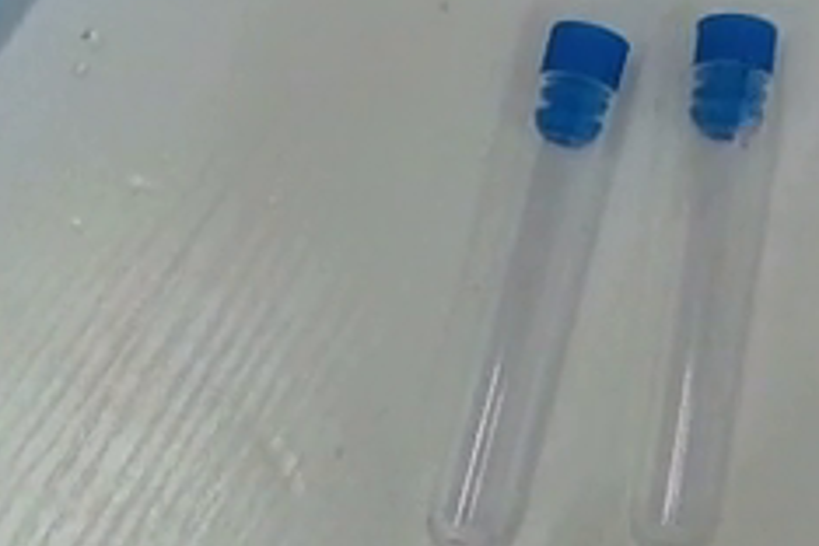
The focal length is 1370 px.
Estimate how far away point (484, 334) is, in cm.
21.7
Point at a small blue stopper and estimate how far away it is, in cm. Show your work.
Location: (579, 75)
Opposite edges: (563, 146), (593, 27)
Size in the image = √((593 − 563)² + (146 − 27)²) = 123 px
Physical size ≈ 1.9 cm
Distance from the camera = focal length × physical size / size in the image = 1370 × 1.9 / 123 = 21.2 cm
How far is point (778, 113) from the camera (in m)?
0.219
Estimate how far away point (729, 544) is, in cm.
21.6
